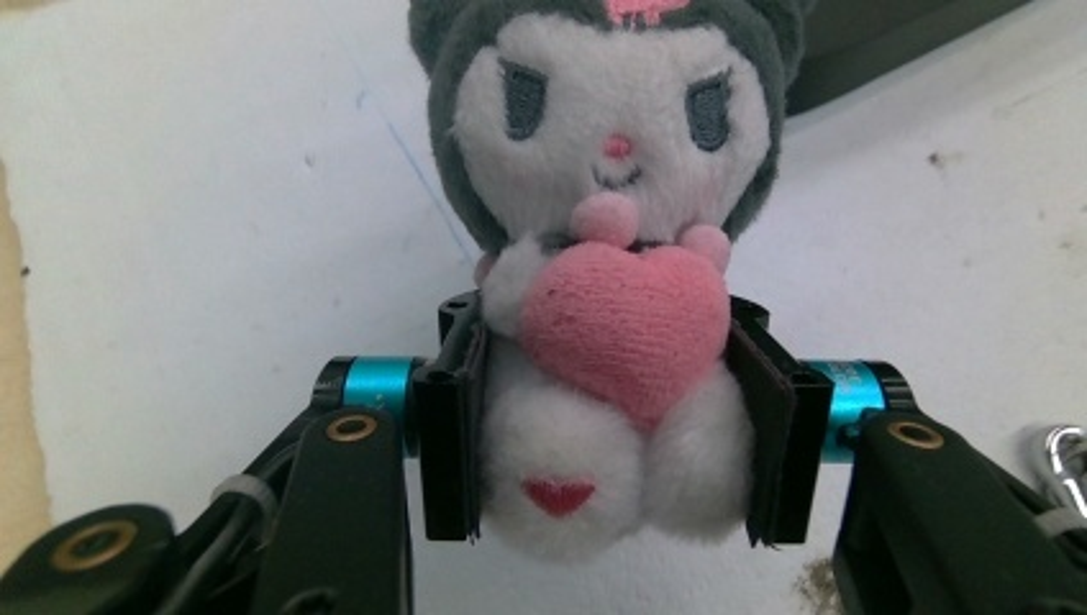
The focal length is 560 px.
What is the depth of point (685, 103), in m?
0.07
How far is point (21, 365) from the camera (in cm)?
17.0
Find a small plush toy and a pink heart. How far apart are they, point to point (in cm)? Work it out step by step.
Small plush toy: pixel (608, 98), depth: about 6.7 cm
Pink heart: pixel (624, 316), depth: about 6.8 cm
Difference across the image: about 2.6 cm
Depth difference = 6.8 - 6.7 = 0.1 cm
Total distance = sqrt(difference across the image^2 + depth difference^2) = sqrt(2.6^2 + 0.1^2) = 2.6 cm
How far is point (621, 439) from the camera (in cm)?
7.6
